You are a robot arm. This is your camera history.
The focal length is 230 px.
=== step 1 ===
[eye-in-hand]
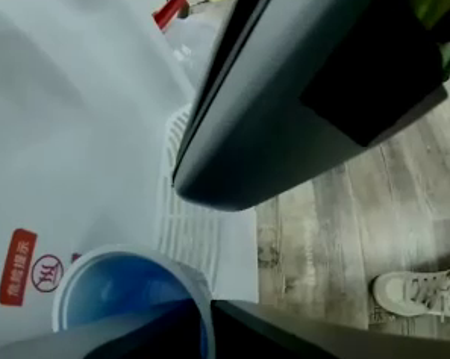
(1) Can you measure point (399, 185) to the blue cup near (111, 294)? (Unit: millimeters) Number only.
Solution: 694
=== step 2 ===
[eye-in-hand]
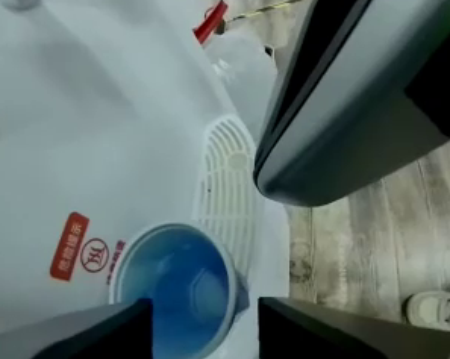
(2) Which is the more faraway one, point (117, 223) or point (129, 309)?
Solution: point (117, 223)
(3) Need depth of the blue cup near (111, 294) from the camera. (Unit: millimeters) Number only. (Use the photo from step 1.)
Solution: 105
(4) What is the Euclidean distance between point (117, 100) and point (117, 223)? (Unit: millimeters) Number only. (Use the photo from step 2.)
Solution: 79
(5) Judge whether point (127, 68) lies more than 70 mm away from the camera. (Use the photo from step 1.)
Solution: yes
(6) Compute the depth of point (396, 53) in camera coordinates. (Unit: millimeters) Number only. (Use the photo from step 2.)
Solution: 33
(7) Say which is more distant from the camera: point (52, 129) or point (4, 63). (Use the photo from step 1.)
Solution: point (52, 129)
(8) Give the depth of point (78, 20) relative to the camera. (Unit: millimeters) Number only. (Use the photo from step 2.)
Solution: 107
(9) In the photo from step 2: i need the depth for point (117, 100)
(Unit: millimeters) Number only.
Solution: 135
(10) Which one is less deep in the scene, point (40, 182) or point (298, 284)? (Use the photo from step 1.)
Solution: point (40, 182)
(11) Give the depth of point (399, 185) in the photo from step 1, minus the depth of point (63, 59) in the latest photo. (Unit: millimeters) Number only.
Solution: 448
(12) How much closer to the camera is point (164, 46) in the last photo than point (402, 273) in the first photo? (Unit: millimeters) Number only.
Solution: 266
